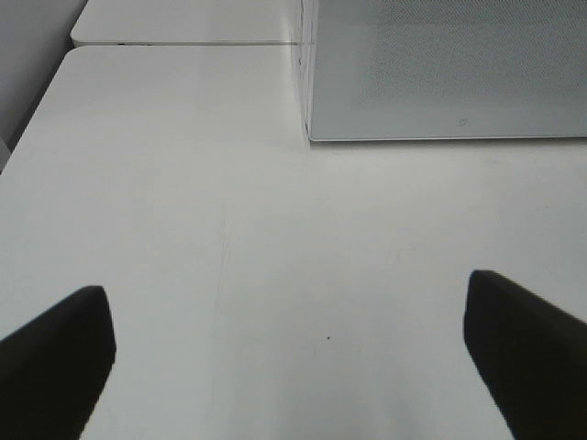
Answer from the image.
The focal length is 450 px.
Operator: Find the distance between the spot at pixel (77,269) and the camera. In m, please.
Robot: 0.429 m
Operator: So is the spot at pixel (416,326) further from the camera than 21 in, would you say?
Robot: no
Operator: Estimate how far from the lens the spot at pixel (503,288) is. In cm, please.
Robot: 10.6 cm
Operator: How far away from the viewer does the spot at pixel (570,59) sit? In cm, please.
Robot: 46.0 cm
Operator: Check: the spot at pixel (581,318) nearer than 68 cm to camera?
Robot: yes
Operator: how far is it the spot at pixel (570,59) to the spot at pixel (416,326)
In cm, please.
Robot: 31.2 cm
